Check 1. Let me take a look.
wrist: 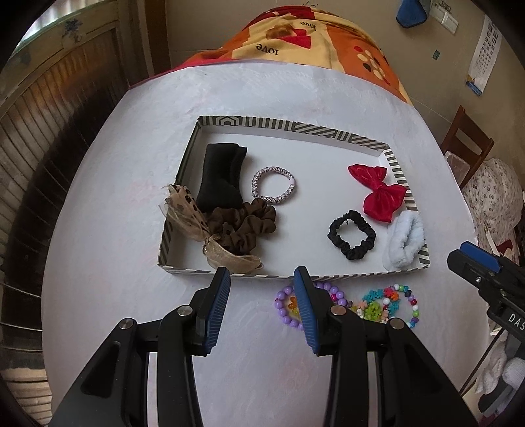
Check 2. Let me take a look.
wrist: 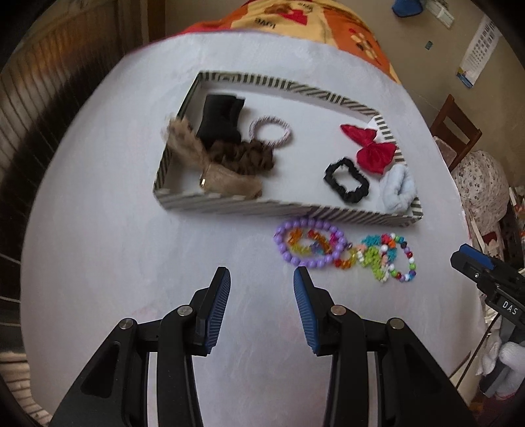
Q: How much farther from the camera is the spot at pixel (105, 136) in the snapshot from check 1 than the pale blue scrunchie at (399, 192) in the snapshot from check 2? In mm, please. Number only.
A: 51
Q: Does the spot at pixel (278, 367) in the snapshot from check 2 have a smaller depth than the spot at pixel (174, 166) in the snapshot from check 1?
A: Yes.
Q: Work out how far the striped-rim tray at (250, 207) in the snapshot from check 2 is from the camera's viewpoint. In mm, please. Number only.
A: 184
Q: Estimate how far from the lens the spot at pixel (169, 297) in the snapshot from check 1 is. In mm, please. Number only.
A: 186
